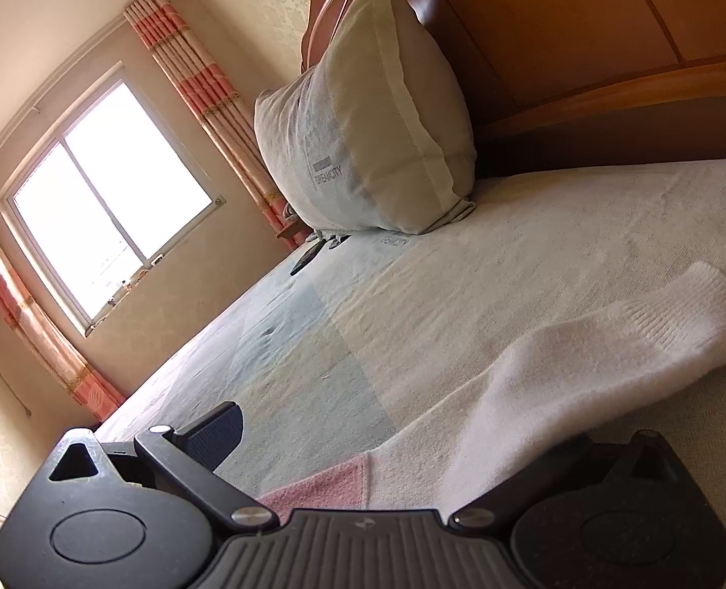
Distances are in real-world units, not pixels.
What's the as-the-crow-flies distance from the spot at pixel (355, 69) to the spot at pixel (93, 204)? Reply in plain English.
Straight-line distance, the spot at pixel (355, 69) to the spot at pixel (93, 204): 2.55 meters.

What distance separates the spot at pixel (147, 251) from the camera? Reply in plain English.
In this image, the depth of the spot at pixel (147, 251) is roughly 2.26 meters.

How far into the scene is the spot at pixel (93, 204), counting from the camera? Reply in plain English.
The estimated depth of the spot at pixel (93, 204) from the camera is 2.10 meters.

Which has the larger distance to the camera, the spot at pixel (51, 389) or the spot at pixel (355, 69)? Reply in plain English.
When the spot at pixel (51, 389) and the spot at pixel (355, 69) are compared by camera distance, the farther is the spot at pixel (51, 389).

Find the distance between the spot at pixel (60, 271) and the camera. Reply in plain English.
Seen from the camera, the spot at pixel (60, 271) lies at a depth of 2.10 meters.

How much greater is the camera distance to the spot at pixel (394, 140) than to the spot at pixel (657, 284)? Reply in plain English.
Behind the spot at pixel (657, 284), at a greater camera distance, sits the spot at pixel (394, 140), by 0.29 meters.

